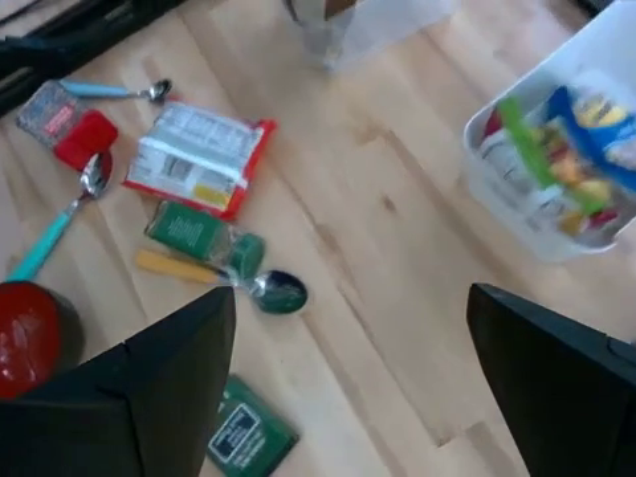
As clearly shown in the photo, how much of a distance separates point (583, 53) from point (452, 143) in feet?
0.435

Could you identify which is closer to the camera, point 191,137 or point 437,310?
point 437,310

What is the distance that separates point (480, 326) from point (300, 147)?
0.370 meters

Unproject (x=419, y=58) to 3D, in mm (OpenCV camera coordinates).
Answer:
(107, -190, 453)

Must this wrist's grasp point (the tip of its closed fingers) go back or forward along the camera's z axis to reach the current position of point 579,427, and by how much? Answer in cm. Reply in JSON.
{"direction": "back", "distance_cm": 4.0}

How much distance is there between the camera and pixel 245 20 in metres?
0.507

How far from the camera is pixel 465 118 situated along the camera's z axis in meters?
0.426

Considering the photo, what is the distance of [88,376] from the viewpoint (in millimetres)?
64

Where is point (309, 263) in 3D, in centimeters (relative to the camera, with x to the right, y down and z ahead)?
(-0.8, 2.3, 41.2)

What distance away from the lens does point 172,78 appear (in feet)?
1.646

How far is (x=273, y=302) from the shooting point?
0.390 metres

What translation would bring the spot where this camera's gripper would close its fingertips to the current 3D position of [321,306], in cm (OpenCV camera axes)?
(-0.8, 4.5, 29.0)

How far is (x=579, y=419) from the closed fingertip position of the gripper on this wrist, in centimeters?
5.2

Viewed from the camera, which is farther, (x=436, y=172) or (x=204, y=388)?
(x=436, y=172)

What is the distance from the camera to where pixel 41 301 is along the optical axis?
0.386 metres

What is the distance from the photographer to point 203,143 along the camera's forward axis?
425 mm

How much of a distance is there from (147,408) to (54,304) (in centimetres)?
37.5

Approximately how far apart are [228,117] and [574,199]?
1.133ft

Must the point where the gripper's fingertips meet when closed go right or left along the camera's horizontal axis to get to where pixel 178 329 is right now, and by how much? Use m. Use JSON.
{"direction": "left", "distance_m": 0.037}

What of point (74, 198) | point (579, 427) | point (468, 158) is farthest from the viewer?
point (74, 198)

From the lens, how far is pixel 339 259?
1.340ft

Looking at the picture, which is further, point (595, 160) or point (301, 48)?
point (301, 48)

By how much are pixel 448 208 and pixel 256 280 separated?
0.192 m

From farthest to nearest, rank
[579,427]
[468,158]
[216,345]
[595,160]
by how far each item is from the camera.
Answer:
[468,158] > [595,160] > [216,345] > [579,427]

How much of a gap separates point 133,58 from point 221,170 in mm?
228

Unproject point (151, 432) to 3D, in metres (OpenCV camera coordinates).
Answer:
(-0.025, 0.029, 0.064)

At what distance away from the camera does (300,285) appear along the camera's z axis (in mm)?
391
